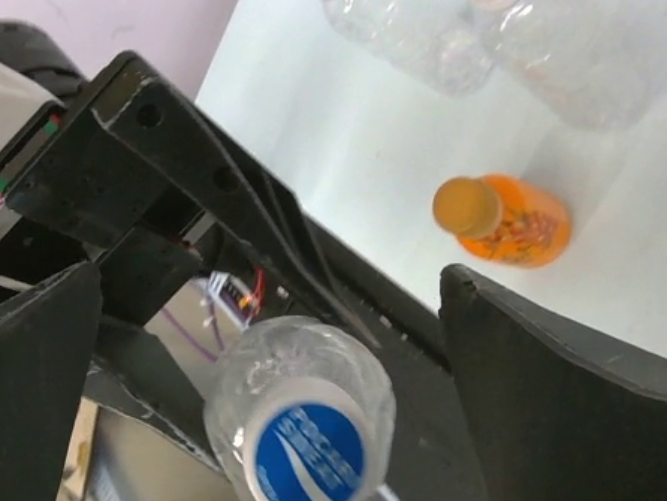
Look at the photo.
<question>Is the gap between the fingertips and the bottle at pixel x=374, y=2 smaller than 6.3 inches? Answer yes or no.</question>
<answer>no</answer>
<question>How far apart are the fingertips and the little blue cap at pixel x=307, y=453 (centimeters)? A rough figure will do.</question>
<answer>4</answer>
